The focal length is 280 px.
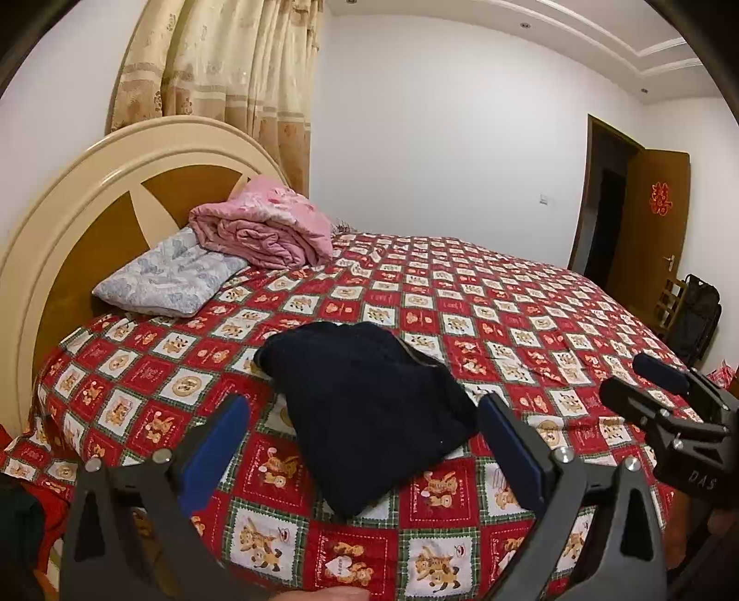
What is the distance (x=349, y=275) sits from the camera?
869mm

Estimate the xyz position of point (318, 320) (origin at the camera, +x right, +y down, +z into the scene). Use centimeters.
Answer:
(-9.5, 1.0, 62.1)

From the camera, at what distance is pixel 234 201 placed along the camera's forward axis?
34.58 inches

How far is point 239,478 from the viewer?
268mm

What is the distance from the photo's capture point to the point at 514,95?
1579 mm

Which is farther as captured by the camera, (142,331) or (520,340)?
(520,340)

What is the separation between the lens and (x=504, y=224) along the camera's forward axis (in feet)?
6.965

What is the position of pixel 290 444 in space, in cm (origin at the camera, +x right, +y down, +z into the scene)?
(-8.8, 15.9, 31.9)

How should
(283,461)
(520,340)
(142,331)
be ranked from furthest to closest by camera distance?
(520,340), (142,331), (283,461)

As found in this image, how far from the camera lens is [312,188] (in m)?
2.080

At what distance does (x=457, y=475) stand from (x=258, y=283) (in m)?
0.672

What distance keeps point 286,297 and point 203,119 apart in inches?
29.68

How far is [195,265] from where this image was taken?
73.4cm

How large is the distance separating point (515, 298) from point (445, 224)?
1.510m

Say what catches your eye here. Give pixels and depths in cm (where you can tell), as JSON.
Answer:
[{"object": "bed", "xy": [531, 296], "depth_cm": 89.4}, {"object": "headboard", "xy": [93, 199]}]

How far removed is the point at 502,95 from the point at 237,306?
2538mm

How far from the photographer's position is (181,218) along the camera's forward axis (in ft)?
2.550

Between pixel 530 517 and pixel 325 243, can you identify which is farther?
pixel 325 243
